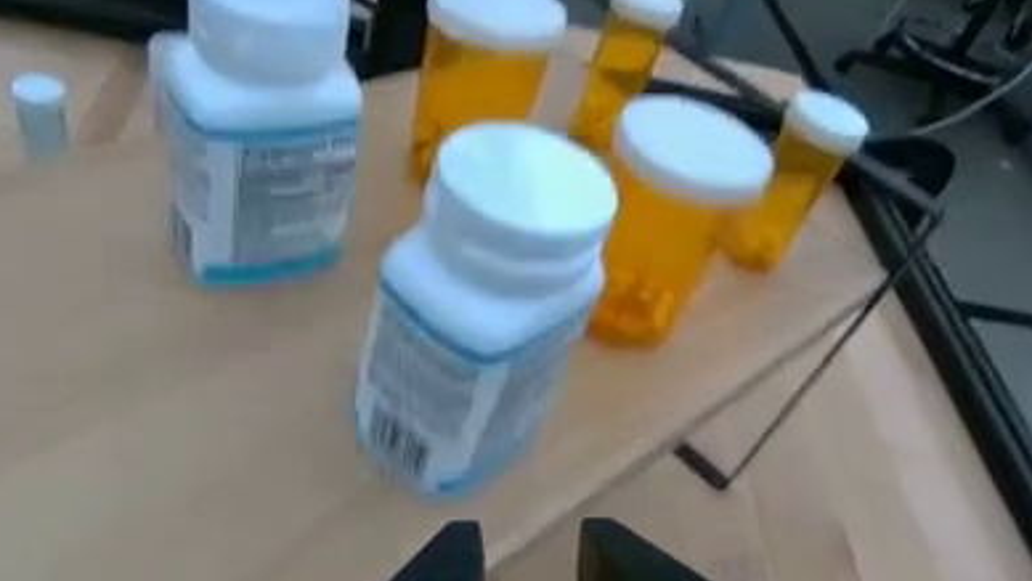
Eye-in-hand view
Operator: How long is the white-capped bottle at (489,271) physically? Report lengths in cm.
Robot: 8.9
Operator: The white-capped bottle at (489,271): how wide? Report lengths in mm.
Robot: 48
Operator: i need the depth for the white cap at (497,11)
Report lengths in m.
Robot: 0.268
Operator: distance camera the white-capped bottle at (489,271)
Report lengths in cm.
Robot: 17.4
